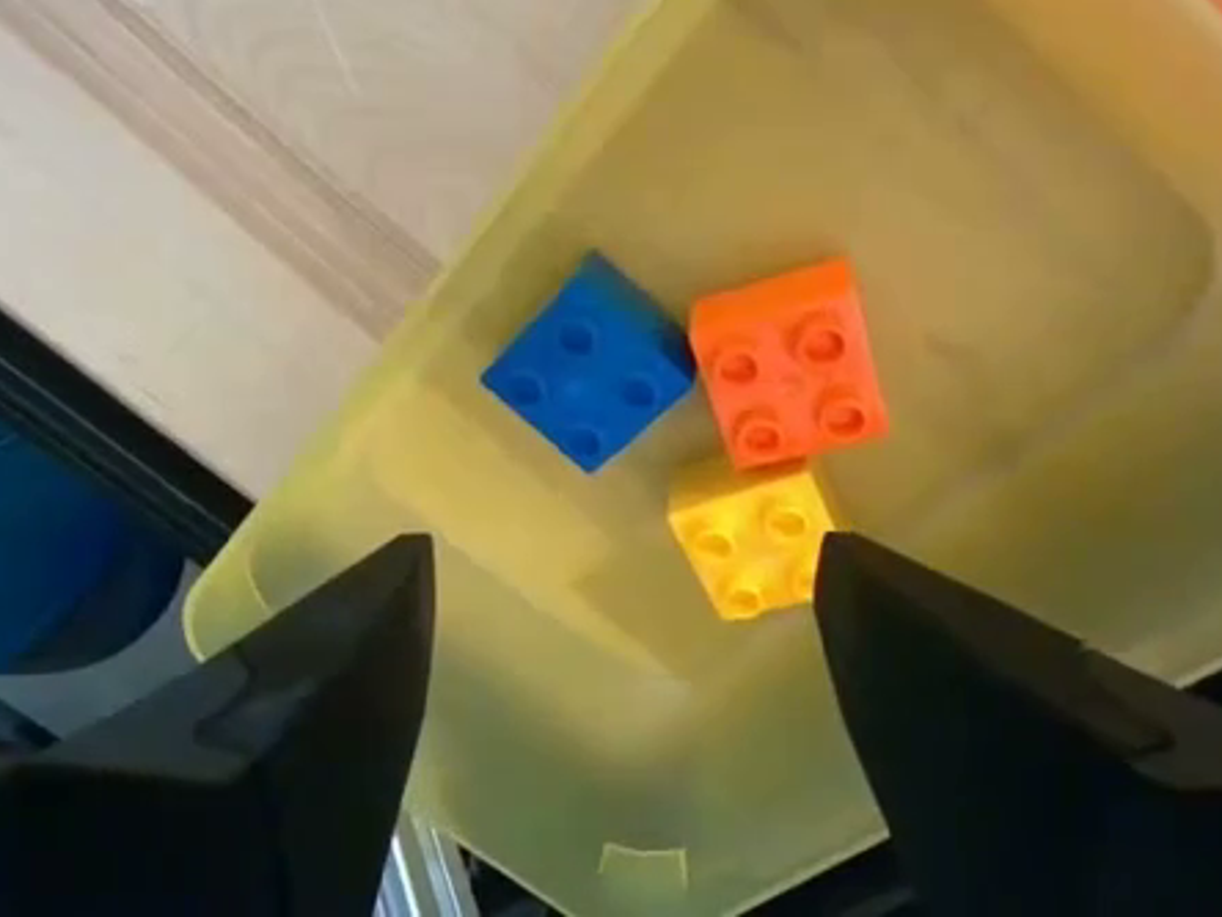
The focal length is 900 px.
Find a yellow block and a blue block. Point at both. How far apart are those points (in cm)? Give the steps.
Yellow block: pixel (749, 538), depth ≈ 18.7 cm
Blue block: pixel (587, 370), depth ≈ 17.5 cm
Gap in the image plane ≈ 4.9 cm
Depth gap = 18.7 − 17.5 = 1.2 cm
Total distance = √(gap in the image plane² + depth gap²) = √(4.9² + 1.2²) = 5.0 cm
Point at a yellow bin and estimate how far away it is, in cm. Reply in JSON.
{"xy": [1110, 287], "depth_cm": 17.0}
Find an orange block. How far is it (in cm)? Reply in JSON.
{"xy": [794, 362], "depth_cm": 16.6}
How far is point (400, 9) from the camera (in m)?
0.17
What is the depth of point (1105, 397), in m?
0.18
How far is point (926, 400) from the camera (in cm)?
18.8
